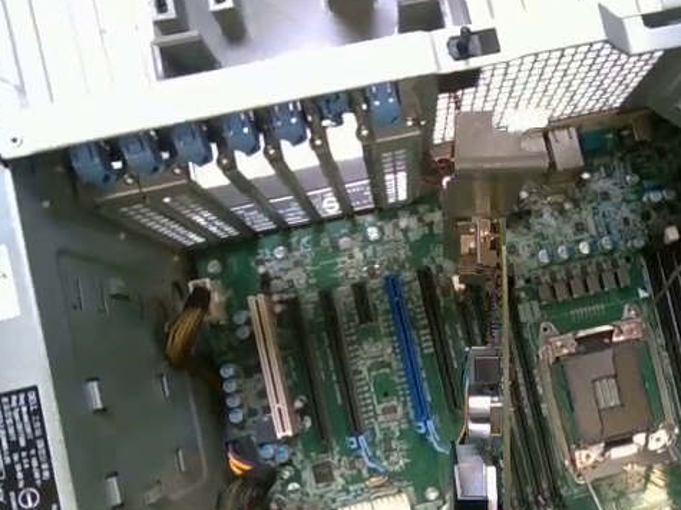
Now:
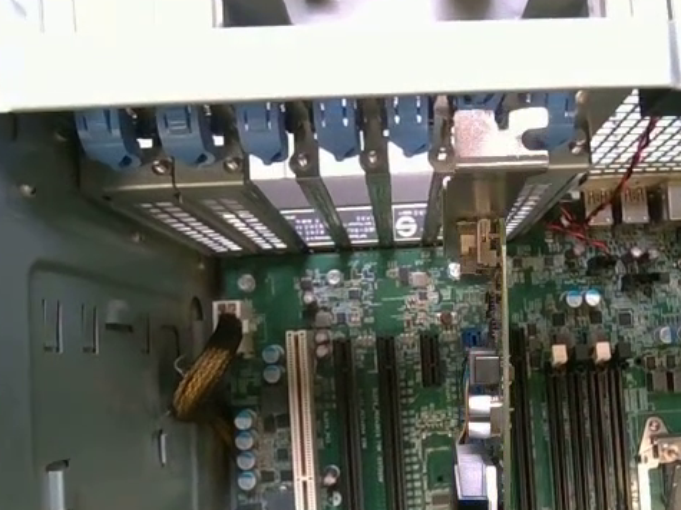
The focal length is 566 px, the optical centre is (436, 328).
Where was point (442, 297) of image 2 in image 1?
[366, 254]
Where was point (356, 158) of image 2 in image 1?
[260, 153]
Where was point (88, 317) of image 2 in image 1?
[97, 288]
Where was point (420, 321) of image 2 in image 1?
[352, 275]
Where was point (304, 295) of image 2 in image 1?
[258, 269]
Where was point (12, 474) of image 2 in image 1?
[66, 379]
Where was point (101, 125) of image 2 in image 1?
[86, 156]
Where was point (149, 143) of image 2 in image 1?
[119, 165]
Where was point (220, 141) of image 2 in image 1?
[166, 155]
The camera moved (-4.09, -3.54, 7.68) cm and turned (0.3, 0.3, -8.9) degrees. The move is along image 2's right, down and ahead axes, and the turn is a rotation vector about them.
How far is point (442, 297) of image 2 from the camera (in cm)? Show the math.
In image 1: (366, 254)
Lens distortion: small
Without the rotation = (366, 254) rotated by (-0.3, -0.3, 8.9) degrees = (375, 247)
Shift in x = 375 - 442 = -67 px
Pixels from centre = 375 - 436 = -61 px
Depth = (focal length × move right - pixels from centre × move ahead) / shift = (566 × (-4.09) - (-61) × 7.68) / (-67) = (-2314.94 - (-468.48)) / (-67) = -1846.46 / (-67) = 27.6 cm
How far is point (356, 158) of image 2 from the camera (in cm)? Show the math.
In image 1: (260, 153)
Lens distortion: small
Without the rotation = (260, 153) rotated by (-0.3, -0.3, 8.9) degrees = (286, 131)
Shift in x = 286 - 356 = -70 px
Pixels from centre = 286 - 436 = -150 px
Depth = (focal length × move right - pixels from centre × move ahead) / shift = (566 × (-4.09) - (-150) × 7.68) / (-70) = (-2314.94 - (-1152)) / (-70) = -1162.94 / (-70) = 16.6 cm
